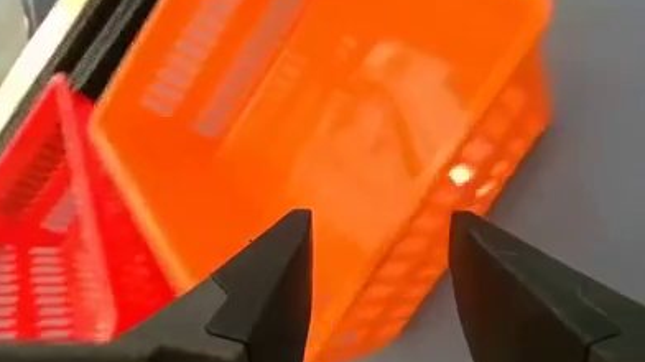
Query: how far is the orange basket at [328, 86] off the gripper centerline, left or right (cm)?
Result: 1.3 cm to the left
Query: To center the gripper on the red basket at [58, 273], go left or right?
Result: Left
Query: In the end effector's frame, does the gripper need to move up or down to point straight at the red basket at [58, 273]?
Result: Down
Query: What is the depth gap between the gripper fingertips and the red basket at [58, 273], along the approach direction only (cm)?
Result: 16.2 cm
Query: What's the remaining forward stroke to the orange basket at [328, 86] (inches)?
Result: 4.5 in
